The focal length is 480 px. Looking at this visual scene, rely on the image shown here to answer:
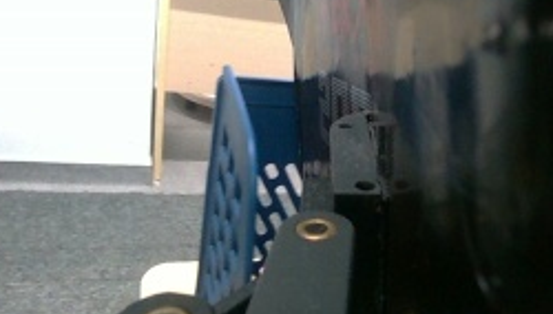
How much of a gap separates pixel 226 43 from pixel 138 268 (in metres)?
0.69

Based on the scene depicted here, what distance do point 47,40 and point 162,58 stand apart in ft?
0.98

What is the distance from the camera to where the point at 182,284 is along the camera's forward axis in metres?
0.47

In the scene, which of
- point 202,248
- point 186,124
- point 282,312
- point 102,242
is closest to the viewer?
point 282,312

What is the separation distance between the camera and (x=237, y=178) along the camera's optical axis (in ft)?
0.59

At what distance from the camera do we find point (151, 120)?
1550 mm

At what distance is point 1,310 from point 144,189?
1.805 feet

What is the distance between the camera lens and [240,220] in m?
0.17

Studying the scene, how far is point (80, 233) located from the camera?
139.4 cm

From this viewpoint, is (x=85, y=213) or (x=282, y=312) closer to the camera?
(x=282, y=312)

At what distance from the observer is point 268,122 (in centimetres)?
23.7

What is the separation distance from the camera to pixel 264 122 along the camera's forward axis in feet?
0.78

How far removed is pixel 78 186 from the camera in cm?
156.5

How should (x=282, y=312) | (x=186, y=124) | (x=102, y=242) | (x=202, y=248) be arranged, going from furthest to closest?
(x=186, y=124)
(x=102, y=242)
(x=202, y=248)
(x=282, y=312)

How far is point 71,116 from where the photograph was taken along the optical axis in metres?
1.48

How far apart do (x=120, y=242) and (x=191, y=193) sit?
0.31 meters

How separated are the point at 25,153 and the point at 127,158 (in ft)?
0.92

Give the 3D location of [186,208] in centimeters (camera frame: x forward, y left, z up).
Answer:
(155.5, 27.3, -16.0)

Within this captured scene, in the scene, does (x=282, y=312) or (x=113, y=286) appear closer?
(x=282, y=312)

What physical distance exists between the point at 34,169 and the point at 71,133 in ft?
0.51

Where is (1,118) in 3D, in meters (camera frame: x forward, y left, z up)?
(1.445, 0.771, 0.113)

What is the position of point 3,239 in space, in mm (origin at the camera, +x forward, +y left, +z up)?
(1334, 696, -210)
